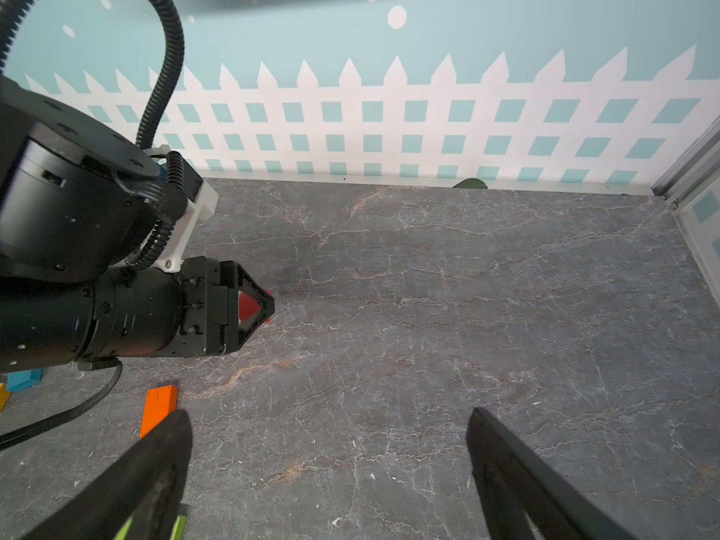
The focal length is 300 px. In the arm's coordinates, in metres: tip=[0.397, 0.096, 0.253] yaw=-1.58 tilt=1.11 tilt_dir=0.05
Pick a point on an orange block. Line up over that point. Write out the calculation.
Orange block: at (161, 398)
Where the gripper would land: (362, 480)
Offset right in the image ≈ -0.220 m
Offset up in the image ≈ 0.070 m
Image right, in the arm's axes = (cos(yaw), sin(yaw)) = (cos(-1.58), sin(-1.58)) = (-0.009, -1.000)
Image up, in the arm's axes = (-sin(yaw), cos(yaw)) = (1.000, -0.009)
Move = offset right × image right + offset up × image up = -0.220 × (-0.009, -1.000) + 0.070 × (1.000, -0.009) = (0.072, 0.219) m
Target = tip + move = (0.397, 0.096) + (0.072, 0.219) = (0.469, 0.315) m
Distance to move = √(0.072² + 0.219²) = 0.231 m
Lined up already (within 0.02 m)? 0.231 ≥ 0.02, so no
